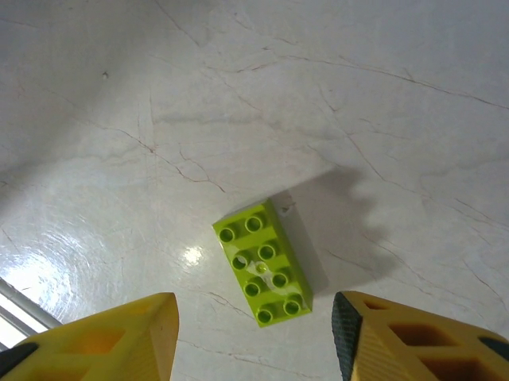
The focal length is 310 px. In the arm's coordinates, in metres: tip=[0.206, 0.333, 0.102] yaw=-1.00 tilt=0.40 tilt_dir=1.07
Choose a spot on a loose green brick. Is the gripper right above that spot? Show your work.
Loose green brick: pixel (262, 266)
Spot straight below the gripper: (282, 245)
Gap right in the image ≈ -0.011 m
Gap up in the image ≈ -0.012 m
Image right, in the arm's axes = (cos(yaw), sin(yaw)) = (cos(-1.00), sin(-1.00)) = (0.540, -0.841)
Image up, in the arm's axes = (-sin(yaw), cos(yaw)) = (0.841, 0.540)
Move = gap right * image right + gap up * image up = -0.011 * (0.540, -0.841) + (-0.012) * (0.841, 0.540) = (-0.016, 0.003) m
Goal = tip + move = (0.206, 0.333) + (-0.016, 0.003) = (0.190, 0.336) m
Distance to move = sqrt((-0.016)^2 + 0.003^2) = 0.016 m
Lined up (within 0.02 m)? 0.016 < 0.02, so yes
